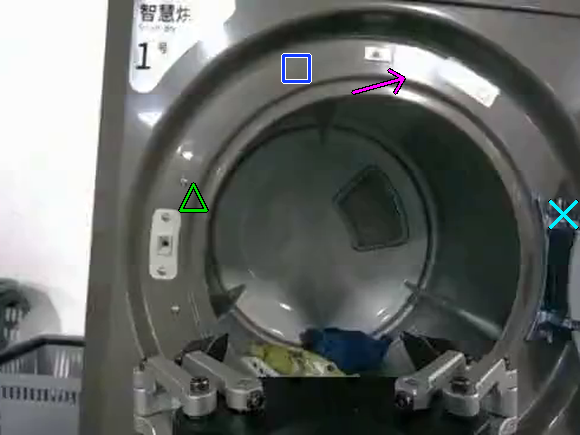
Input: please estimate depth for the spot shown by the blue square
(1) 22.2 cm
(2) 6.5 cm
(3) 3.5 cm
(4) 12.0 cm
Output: 1
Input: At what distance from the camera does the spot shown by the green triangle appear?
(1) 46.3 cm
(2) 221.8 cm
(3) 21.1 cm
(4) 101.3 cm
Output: 3
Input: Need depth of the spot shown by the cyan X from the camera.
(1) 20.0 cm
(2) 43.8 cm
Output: 1
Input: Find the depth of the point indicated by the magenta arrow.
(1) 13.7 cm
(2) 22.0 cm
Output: 2
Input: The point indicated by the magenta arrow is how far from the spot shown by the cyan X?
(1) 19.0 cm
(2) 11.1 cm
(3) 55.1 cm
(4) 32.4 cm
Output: 2
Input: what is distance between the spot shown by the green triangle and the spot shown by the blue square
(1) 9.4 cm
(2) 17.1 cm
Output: 1
